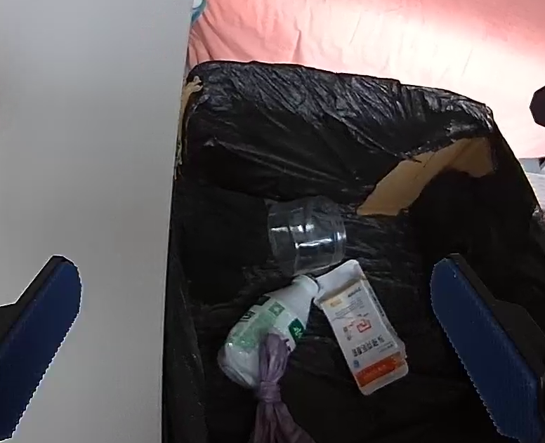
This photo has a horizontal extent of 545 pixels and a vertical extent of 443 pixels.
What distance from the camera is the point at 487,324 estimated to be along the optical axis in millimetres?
83

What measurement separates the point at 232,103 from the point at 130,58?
0.16 m

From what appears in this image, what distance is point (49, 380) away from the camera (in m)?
0.14

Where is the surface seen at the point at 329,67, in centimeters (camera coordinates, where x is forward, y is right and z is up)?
(91.7, 12.8, 33.9)

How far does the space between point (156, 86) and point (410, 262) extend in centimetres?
42.2

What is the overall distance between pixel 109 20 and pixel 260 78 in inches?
6.24

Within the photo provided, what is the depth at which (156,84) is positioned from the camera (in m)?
0.22

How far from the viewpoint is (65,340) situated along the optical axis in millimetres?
154

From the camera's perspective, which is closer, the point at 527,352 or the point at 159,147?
the point at 527,352

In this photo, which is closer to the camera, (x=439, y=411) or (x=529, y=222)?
(x=529, y=222)

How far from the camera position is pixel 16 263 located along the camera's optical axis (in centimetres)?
16.1

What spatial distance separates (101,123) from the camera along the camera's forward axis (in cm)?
20.1

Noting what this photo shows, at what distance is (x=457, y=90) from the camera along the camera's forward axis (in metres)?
1.00

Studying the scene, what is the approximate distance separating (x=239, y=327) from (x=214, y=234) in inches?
3.91

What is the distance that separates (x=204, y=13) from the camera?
0.79m

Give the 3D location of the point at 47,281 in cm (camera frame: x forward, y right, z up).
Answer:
(9.2, -5.2, -1.6)

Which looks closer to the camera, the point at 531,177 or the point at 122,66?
the point at 122,66

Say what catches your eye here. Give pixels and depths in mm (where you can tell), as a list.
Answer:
- knotted purple plastic bag [278, 413]: 394 mm
- white-orange carton [362, 335]: 463 mm
- clear plastic jar [307, 234]
- black-bag-lined cardboard trash box [327, 104]: 391 mm
- white-green plastic bottle [267, 325]: 433 mm
